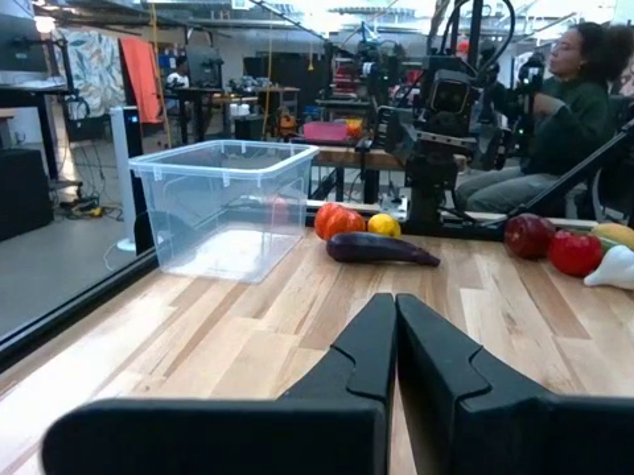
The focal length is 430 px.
- How much distance separates the camera from the spot at column 488, row 244?
(A) 122 centimeters
(B) 70 centimeters
- B
- How much distance separates the camera from the spot at column 73, row 305?
(A) 48 centimeters
(B) 31 centimeters
(C) 20 centimeters
(D) 75 centimeters
- A
- How much distance separates the camera from the spot at column 1, row 250?
(A) 591 centimeters
(B) 1147 centimeters
(C) 305 centimeters
- C
- How much distance separates the camera from the spot at column 289, row 194?
(A) 31 centimeters
(B) 119 centimeters
(C) 61 centimeters
- C
- How much distance separates the camera from the spot at column 334, row 347?
(A) 4 centimeters
(B) 2 centimeters
(C) 7 centimeters
- C
